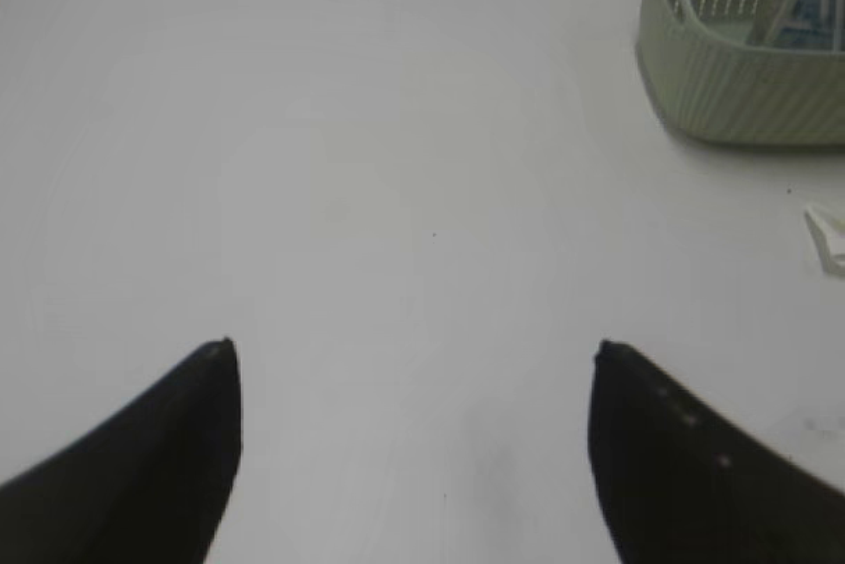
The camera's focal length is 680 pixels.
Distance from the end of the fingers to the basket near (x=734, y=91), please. 15.2 inches
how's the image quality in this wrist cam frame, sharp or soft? The image is soft and a bit blurry, with dull, greyish lighting.
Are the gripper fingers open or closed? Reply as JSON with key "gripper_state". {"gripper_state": "open"}
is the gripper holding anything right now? No, there's nothing between the fingers.
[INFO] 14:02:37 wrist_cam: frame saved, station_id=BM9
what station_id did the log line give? The station_id in the log is BM9.
